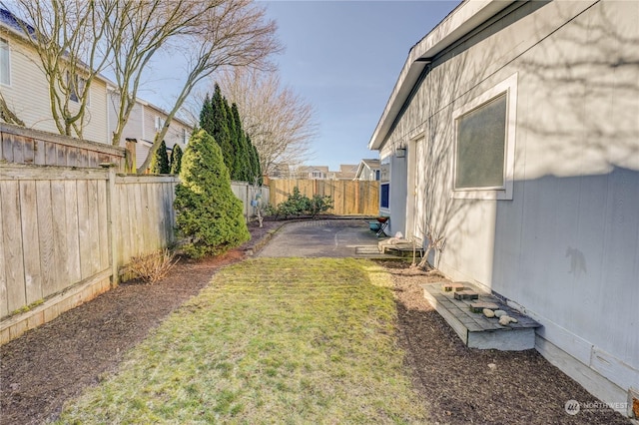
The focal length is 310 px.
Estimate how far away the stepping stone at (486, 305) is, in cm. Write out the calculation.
Endpoints: (469, 308), (498, 305)
True span ≈ 27.5 cm
Span in pixels = √((498 - 469)² + (308 - 305)²) = 29 px
Distance from the camera = focal length × true span / span in pixels = 310 × 27.5 / 29 = 294.0 cm
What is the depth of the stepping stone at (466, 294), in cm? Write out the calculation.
Endpoints: (453, 295), (478, 295)
True span ≈ 26.5 cm
Span in pixels = 478 - 453 = 25 px
Distance from the camera = focal length × true span / span in pixels = 310 × 26.5 / 25 = 328.6 cm
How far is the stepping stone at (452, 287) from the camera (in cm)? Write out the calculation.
Endpoints: (443, 288), (464, 286)
True span ≈ 24.7 cm
Span in pixels = √((464 - 443)² + (288 - 286)²) = 21 px
Distance from the camera = focal length × true span / span in pixels = 310 × 24.7 / 21 = 364.6 cm
